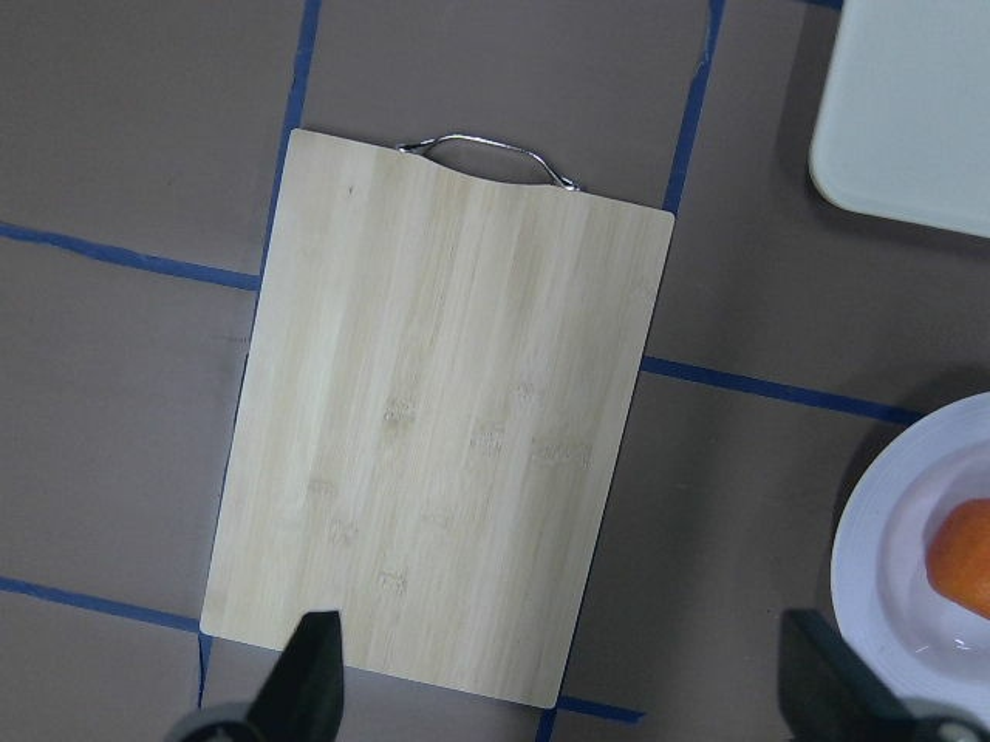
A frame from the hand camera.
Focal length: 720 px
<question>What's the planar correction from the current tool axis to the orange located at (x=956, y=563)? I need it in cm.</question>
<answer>It's 26.7 centimetres to the right and 9.1 centimetres down.</answer>
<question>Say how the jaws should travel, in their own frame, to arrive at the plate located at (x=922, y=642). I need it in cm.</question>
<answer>Measured from the fingertips in the tool frame, the plate located at (x=922, y=642) lies 25.7 centimetres to the right, 14.8 centimetres down and 28.5 centimetres forward.</answer>
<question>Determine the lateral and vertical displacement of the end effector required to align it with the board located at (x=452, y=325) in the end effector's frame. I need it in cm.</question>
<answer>The sideways and vertical offset from the gripper's axis to the board located at (x=452, y=325) is 4.4 centimetres to the left and 5.5 centimetres up.</answer>
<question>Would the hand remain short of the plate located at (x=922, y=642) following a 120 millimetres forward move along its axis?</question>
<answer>yep</answer>
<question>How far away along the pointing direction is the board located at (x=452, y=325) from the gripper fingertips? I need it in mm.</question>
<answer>Approximately 297 millimetres.</answer>
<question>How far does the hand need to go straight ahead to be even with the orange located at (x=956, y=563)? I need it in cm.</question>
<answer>Estimated 27.3 centimetres.</answer>
